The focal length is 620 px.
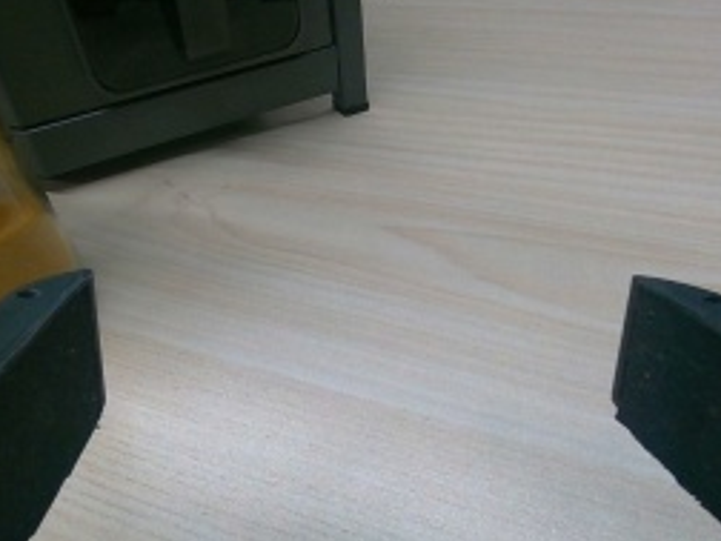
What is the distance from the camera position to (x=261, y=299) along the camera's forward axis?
0.183 m

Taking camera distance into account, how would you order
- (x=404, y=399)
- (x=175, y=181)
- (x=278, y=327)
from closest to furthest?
(x=404, y=399)
(x=278, y=327)
(x=175, y=181)

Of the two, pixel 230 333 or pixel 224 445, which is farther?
pixel 230 333

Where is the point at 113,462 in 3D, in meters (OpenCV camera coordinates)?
(-0.058, 0.045, 0.142)

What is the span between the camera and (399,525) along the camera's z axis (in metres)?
0.129

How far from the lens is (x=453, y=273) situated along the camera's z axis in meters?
0.188

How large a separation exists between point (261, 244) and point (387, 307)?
5.2 centimetres

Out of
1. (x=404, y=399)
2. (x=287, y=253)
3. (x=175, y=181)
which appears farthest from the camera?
(x=175, y=181)

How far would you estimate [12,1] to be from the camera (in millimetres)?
187

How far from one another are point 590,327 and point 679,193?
0.241 ft

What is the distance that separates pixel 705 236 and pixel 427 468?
117mm

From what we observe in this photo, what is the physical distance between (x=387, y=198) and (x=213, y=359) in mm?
88

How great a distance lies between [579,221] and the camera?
0.669 feet

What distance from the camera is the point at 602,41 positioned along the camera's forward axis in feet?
1.040

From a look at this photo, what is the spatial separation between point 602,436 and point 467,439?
2.9cm

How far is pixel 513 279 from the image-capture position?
0.185 m

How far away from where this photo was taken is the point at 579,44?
317 mm

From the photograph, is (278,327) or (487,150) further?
(487,150)

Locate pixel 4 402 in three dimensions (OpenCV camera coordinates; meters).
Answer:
(-0.037, 0.014, 0.062)

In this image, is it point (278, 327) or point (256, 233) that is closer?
point (278, 327)

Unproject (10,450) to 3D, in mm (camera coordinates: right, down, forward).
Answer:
(-38, 19, 63)

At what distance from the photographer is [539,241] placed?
19.7cm

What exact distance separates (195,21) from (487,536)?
6.57 inches
